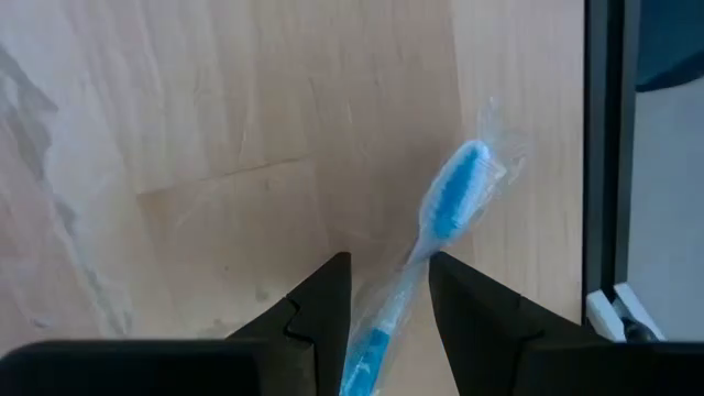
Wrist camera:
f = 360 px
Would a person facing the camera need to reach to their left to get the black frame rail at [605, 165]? yes
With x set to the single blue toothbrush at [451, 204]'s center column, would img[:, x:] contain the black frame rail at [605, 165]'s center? yes
